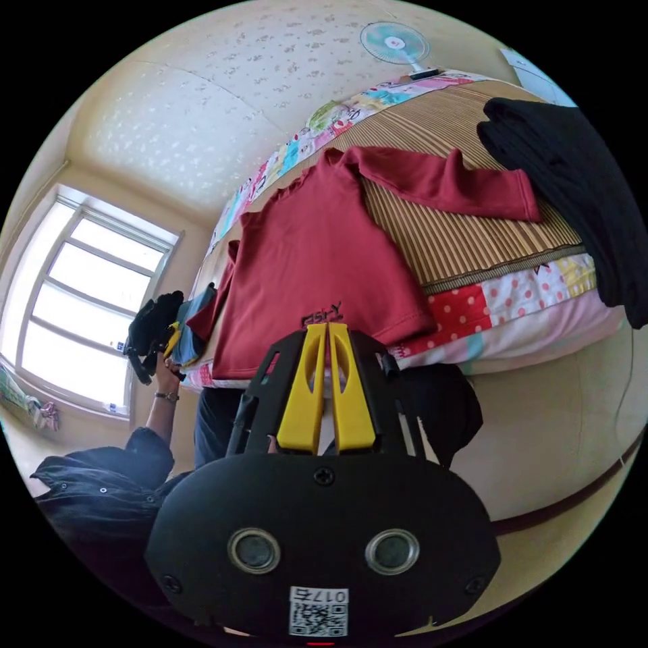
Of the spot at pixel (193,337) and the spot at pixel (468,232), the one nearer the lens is the spot at pixel (468,232).
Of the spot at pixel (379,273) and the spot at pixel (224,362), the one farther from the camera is the spot at pixel (224,362).
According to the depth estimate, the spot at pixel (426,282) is 18 cm from the camera.
